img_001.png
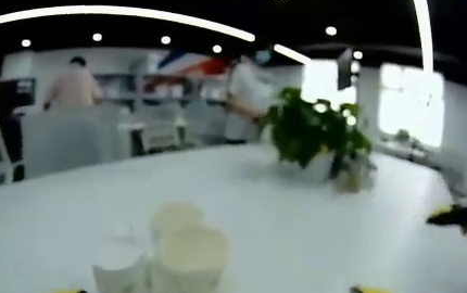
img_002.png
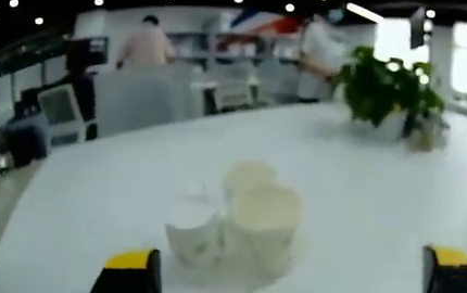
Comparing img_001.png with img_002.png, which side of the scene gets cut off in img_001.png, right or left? Left.
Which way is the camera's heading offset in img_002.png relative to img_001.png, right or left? Left.
